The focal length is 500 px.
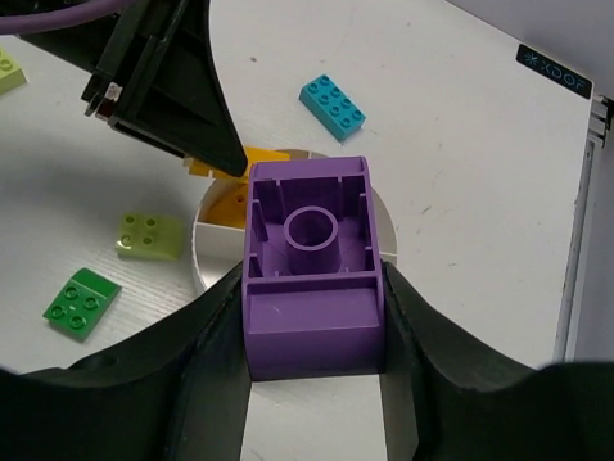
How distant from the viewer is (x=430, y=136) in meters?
0.533

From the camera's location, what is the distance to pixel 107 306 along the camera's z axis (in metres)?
0.398

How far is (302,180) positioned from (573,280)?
0.485 metres

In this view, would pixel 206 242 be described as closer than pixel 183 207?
Yes

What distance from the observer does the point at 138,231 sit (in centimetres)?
41.4

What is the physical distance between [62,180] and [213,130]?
19.4cm

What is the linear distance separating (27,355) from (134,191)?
0.149m

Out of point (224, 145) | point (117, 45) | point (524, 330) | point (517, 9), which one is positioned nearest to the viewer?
point (117, 45)

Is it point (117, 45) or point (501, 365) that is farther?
point (117, 45)

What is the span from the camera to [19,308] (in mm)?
393

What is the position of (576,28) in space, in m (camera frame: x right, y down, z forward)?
(0.324, -0.243, 0.576)

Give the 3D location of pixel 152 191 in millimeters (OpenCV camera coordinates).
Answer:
(-134, -34, 447)

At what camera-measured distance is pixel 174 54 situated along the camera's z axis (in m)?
0.285

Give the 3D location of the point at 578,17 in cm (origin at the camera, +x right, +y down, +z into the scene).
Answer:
(32.0, -25.2, 56.2)

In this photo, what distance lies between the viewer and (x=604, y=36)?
56.9 cm

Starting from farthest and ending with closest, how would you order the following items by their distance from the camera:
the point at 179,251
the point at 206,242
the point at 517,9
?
the point at 517,9, the point at 179,251, the point at 206,242

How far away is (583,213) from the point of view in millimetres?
560

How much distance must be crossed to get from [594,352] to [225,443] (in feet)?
1.679

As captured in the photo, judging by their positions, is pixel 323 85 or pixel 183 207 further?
pixel 323 85

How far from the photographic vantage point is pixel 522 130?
56.6 cm

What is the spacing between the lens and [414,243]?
484 mm

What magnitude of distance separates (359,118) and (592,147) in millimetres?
328

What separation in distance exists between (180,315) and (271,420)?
327 mm
